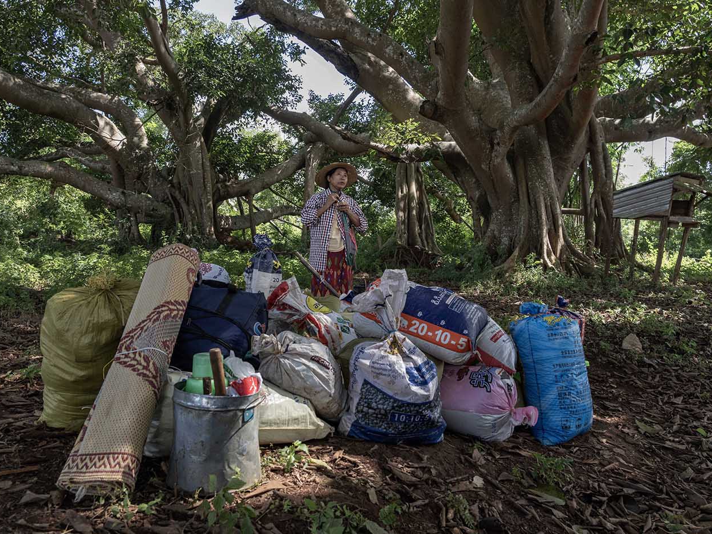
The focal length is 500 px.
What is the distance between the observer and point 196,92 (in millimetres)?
9594

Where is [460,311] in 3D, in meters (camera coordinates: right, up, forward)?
(0.63, -0.27, 3.04)

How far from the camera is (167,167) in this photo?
1156cm

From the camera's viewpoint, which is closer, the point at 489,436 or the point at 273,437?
the point at 273,437

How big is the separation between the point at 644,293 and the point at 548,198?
2.19 m

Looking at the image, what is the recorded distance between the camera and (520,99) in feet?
28.1

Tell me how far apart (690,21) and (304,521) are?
24.6 feet

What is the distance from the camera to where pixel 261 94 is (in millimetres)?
10168

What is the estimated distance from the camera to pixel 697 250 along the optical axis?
1856cm

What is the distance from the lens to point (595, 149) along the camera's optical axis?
31.7ft

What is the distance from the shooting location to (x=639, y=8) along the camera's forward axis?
7.08m

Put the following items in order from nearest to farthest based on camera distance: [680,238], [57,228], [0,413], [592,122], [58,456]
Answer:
[58,456] → [0,413] → [592,122] → [57,228] → [680,238]

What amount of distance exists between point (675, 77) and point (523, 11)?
10.2 ft

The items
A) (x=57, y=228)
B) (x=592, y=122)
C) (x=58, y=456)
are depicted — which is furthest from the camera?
(x=57, y=228)

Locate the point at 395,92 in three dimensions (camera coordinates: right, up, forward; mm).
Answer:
(720, 3157, 9106)

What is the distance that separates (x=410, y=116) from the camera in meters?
9.23

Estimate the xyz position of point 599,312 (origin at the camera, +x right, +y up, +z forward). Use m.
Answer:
(2.95, -0.55, 6.04)

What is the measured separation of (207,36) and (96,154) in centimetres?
523

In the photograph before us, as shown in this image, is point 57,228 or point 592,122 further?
point 57,228

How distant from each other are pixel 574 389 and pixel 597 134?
26.1 ft

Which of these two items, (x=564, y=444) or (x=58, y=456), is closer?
(x=58, y=456)

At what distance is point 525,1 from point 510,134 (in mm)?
1934

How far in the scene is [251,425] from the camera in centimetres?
217
